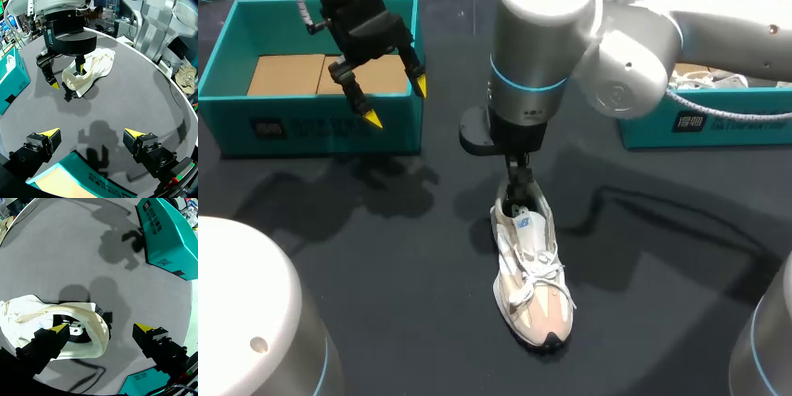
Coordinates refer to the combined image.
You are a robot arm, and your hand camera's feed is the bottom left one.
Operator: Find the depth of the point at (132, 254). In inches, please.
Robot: Roughly 8.8in from the viewpoint.
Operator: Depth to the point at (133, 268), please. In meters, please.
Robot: I'd say 0.222m.
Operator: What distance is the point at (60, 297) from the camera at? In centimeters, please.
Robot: That's 19.4cm.
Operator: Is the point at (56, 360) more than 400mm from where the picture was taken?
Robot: nope
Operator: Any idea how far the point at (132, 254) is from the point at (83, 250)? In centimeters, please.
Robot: 14.0cm or so.
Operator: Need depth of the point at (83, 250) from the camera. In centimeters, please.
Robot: The camera is 20.3cm from the point at (83, 250).
